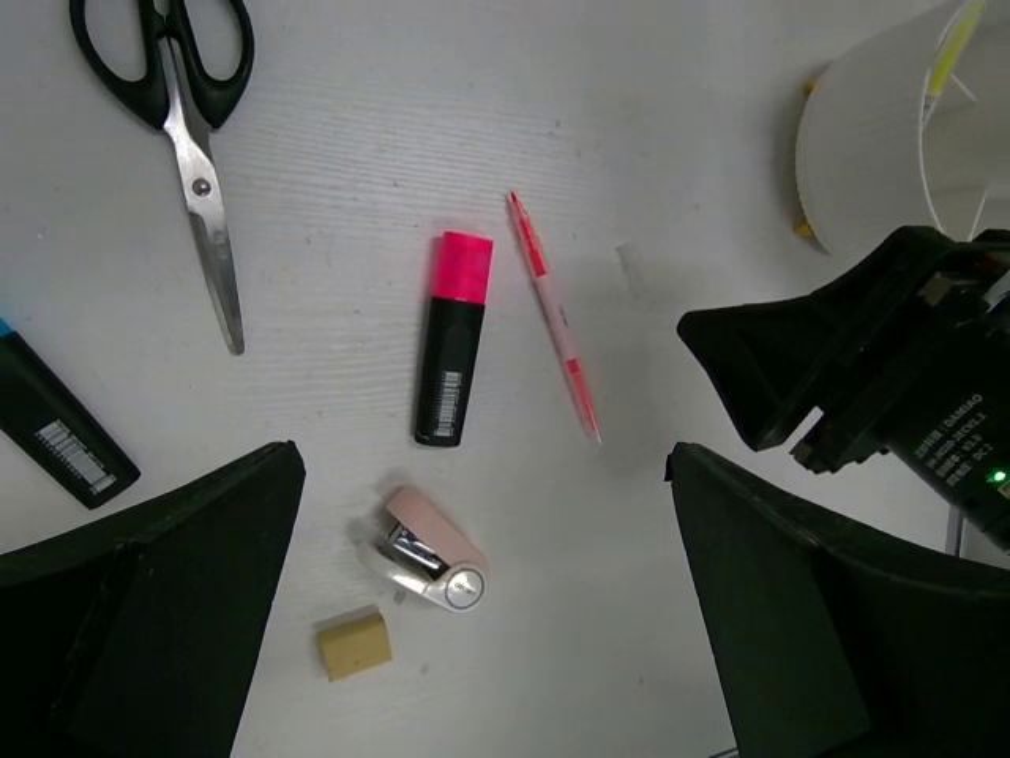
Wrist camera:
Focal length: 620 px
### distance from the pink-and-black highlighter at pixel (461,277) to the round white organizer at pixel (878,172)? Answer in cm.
23.0

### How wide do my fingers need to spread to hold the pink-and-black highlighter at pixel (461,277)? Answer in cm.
2.6

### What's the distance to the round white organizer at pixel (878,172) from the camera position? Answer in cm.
32.5

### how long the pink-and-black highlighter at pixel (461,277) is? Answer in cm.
10.3

